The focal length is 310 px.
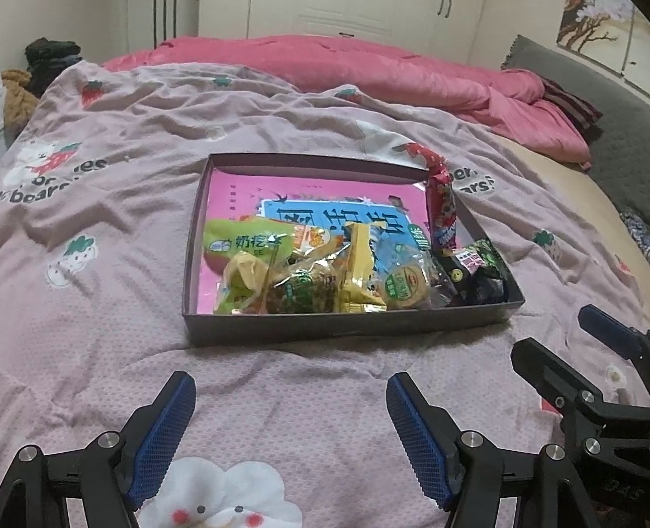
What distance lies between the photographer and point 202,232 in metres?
0.266

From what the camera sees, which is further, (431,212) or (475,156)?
(475,156)

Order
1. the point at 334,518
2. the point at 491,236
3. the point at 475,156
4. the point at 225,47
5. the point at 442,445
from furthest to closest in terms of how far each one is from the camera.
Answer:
the point at 225,47
the point at 475,156
the point at 491,236
the point at 334,518
the point at 442,445

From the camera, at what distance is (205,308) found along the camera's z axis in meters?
0.217

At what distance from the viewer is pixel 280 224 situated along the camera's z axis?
0.254 meters

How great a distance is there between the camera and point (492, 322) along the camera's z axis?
266mm

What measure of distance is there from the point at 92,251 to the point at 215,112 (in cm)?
31.8

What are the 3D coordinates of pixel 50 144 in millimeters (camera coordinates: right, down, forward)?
(-456, -225, 345)

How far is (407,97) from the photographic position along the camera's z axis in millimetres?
746

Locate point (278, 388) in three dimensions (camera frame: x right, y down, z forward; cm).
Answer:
(-3.0, 8.1, 19.0)

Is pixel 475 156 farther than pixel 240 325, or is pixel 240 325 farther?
pixel 475 156

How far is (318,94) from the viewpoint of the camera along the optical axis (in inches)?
22.51

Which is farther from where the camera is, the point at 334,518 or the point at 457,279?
the point at 457,279

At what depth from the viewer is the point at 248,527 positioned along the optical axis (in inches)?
4.90

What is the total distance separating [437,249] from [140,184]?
31.7 cm

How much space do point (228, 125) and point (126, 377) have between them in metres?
0.398

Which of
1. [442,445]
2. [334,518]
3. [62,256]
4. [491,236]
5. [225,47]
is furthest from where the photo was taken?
[225,47]

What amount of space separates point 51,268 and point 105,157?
180mm

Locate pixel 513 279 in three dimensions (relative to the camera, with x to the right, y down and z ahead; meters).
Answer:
(0.194, 0.011, 0.276)

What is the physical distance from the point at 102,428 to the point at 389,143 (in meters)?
0.502

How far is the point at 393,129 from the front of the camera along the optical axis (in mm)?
520

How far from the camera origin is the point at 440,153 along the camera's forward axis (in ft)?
1.679

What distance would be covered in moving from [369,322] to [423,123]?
53.7 centimetres
